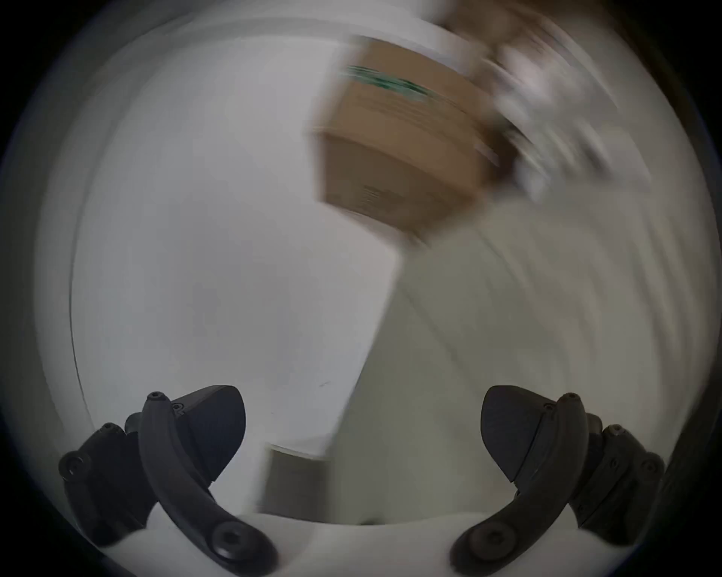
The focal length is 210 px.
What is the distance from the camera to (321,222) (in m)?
1.026

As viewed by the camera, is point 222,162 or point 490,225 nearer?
point 490,225

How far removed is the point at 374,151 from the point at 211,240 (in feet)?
3.120

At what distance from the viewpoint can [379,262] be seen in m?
1.098

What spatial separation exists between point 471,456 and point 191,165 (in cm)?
167.5

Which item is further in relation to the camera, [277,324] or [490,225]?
[277,324]

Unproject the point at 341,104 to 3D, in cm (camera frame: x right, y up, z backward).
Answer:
(-5.1, 47.5, -41.6)

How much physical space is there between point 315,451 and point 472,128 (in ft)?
6.042

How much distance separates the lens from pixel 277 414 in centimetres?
108.0

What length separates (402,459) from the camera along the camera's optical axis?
0.474 meters

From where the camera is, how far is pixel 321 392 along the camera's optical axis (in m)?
1.109

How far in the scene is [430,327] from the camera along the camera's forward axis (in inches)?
25.28

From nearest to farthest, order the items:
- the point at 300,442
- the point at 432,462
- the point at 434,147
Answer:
1. the point at 432,462
2. the point at 434,147
3. the point at 300,442

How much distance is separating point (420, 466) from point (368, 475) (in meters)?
0.301

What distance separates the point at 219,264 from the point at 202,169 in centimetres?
57.5

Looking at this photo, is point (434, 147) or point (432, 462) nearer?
point (432, 462)

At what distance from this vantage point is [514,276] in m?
0.375

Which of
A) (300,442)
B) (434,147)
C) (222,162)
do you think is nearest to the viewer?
(434,147)

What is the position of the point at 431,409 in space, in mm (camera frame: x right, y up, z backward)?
(184, -316, -483)

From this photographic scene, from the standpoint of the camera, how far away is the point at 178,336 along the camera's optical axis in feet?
3.074

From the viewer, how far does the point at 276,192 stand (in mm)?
966

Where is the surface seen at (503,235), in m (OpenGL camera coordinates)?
(0.342, 0.129, -0.430)

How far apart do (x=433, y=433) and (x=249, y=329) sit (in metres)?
0.972
